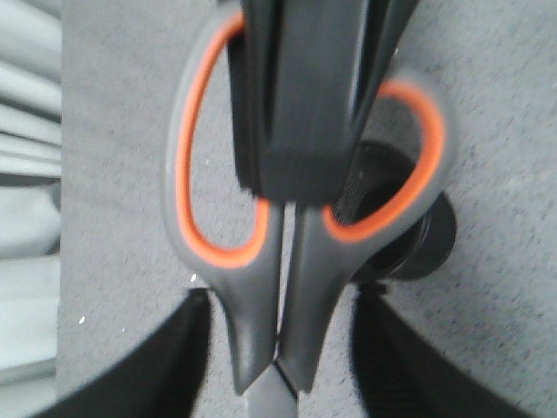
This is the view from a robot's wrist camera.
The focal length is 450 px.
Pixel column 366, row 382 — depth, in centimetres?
About 10.0 cm.
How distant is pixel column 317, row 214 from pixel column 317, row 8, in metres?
It comes to 0.050 m.
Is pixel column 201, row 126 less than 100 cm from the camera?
yes
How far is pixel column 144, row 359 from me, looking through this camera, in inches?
It's roughly 3.1 in from the lens.
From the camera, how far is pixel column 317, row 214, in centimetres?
That's 11.8 cm.
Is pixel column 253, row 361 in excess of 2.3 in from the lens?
yes
